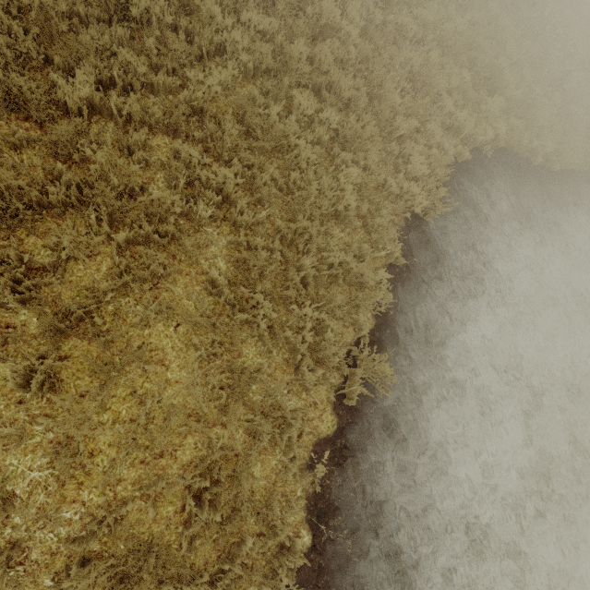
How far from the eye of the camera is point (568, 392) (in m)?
7.71

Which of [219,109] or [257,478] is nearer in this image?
[257,478]

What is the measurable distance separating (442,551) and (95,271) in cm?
658

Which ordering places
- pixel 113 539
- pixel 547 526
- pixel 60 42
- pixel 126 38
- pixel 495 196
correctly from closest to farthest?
1. pixel 113 539
2. pixel 60 42
3. pixel 126 38
4. pixel 547 526
5. pixel 495 196

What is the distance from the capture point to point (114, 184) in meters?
3.40

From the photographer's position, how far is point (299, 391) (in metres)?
4.24

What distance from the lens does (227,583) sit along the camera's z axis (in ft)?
10.2

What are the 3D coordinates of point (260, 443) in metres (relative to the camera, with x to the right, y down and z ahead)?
(-0.43, 1.85, 3.68)

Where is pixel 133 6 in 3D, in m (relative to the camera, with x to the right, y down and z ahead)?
(-2.27, -4.04, 4.15)

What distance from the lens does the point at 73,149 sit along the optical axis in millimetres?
3645

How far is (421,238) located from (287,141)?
3.55 m

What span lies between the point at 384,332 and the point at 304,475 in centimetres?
265

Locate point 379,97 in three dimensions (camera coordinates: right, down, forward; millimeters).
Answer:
(1888, -4439, 6652)

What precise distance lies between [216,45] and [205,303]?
4.49 m

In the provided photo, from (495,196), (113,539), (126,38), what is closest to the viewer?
(113,539)

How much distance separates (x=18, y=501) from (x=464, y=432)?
257 inches

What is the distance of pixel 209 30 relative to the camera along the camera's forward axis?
4.80m

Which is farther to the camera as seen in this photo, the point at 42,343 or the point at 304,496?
the point at 304,496

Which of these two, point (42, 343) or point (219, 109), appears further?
point (219, 109)

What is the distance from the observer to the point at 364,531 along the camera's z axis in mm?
4179

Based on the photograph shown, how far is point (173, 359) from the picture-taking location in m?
3.63

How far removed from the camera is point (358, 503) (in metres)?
4.24

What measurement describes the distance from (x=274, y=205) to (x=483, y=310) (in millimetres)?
5550
